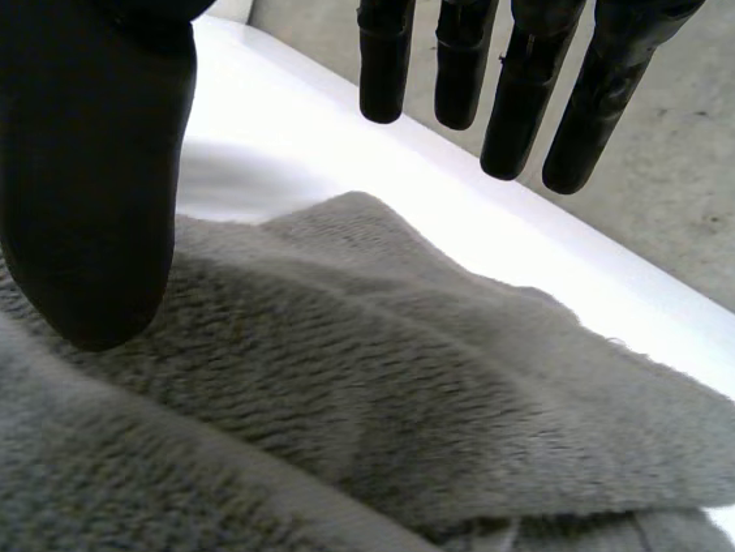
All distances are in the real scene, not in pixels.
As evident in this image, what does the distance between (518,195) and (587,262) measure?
0.478ft

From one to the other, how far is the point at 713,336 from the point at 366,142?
396mm

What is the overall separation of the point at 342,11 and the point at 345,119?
0.30 meters

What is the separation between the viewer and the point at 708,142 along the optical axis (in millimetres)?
560

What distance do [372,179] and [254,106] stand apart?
151 mm

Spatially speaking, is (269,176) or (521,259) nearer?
(269,176)

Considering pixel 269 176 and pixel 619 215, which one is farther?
pixel 619 215

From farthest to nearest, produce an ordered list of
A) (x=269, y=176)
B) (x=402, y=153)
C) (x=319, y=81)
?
(x=319, y=81)
(x=402, y=153)
(x=269, y=176)

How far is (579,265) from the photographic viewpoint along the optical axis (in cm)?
50.1

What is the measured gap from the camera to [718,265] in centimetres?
57.7

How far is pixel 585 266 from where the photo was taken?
505mm

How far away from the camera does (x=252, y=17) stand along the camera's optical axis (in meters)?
0.89

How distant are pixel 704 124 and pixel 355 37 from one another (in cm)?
50.0

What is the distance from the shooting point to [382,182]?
47.7 centimetres

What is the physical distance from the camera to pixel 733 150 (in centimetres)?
54.9

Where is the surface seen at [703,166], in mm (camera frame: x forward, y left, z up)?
(568, -377, 123)

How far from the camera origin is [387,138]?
0.61 m

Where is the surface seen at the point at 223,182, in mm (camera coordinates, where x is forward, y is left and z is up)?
(352, 99, 64)

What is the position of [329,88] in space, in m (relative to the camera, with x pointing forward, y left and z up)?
(0.716, 0.054, 0.263)

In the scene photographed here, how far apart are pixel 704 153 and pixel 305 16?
62.3 cm

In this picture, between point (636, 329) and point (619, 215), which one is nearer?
point (636, 329)

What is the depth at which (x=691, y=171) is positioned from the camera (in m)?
0.57

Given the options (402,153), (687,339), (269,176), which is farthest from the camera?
(402,153)
